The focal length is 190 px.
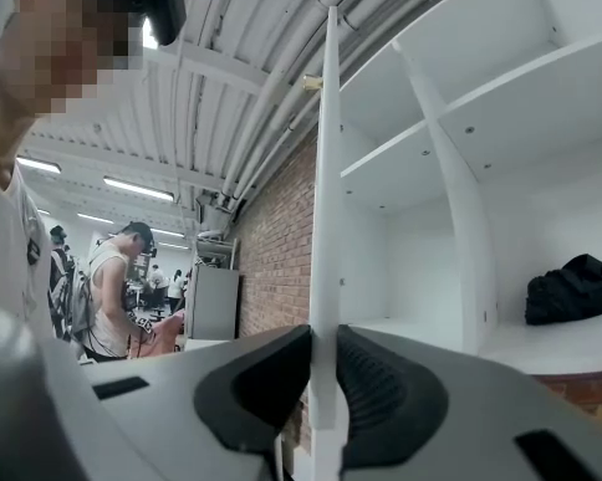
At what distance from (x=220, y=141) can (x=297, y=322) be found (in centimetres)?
219.9

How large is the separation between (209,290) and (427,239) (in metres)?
2.288

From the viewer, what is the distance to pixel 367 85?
422mm

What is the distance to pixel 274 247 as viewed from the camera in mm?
1570

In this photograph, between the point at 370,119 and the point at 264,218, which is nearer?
the point at 370,119

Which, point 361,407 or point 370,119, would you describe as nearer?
point 361,407

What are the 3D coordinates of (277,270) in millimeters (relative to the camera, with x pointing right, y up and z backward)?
(-176, -226, -1425)

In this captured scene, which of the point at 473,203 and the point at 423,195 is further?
the point at 423,195

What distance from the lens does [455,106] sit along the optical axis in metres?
0.172

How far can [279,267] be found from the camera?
55.51 inches

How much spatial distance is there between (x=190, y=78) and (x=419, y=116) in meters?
1.881

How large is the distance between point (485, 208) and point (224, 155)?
2740 millimetres

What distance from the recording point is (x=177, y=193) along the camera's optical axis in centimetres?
299.1

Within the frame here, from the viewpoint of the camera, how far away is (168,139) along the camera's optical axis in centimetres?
202.6

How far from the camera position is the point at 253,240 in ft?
7.327

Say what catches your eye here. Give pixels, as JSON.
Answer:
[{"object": "black bag", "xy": [598, 272]}]

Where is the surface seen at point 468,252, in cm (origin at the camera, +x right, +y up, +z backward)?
(17.4, -1.5, -15.3)

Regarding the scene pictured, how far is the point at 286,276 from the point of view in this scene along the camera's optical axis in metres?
1.266
